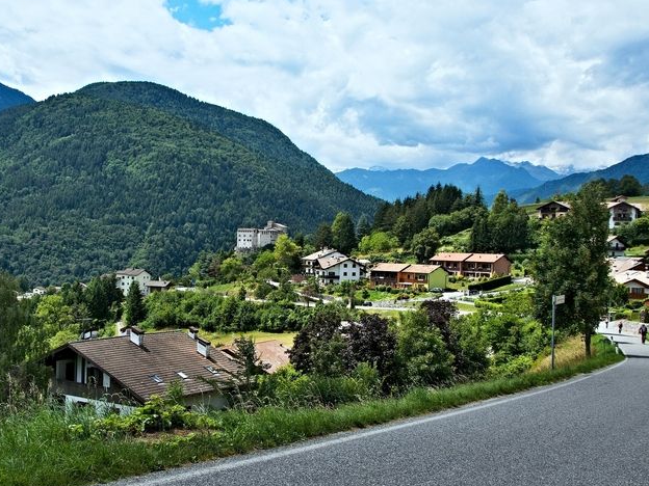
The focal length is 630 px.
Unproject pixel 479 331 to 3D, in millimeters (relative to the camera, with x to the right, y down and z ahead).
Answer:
(8135, 4694, 34714)

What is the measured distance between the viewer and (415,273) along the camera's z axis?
81.0 metres

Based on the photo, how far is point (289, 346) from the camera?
50657mm

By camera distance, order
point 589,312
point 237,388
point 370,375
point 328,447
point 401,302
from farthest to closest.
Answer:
point 401,302, point 589,312, point 370,375, point 237,388, point 328,447

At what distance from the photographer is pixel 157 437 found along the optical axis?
5769 millimetres

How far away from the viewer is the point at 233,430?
6.01 metres

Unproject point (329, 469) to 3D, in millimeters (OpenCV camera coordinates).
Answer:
(25, 1872, 5325)

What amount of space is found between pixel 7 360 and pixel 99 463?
26.0 m

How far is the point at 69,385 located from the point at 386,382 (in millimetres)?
17911

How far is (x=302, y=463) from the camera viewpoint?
545 centimetres

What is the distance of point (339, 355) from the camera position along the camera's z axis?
64.5ft

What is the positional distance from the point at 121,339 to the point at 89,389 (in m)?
6.13

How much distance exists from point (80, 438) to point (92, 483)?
2.76 feet

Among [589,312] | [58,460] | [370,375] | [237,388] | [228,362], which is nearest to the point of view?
[58,460]

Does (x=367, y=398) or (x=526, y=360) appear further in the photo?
(x=526, y=360)

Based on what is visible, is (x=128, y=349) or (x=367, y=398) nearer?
(x=367, y=398)

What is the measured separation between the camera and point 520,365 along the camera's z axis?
2395 centimetres

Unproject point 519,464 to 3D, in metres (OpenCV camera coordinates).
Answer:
(1.80, 2.07, 6.21)

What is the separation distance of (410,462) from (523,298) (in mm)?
45092

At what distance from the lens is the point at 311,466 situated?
538cm

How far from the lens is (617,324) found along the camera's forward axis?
47728 mm

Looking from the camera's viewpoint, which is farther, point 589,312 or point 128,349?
point 128,349

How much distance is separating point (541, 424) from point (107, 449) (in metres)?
5.84
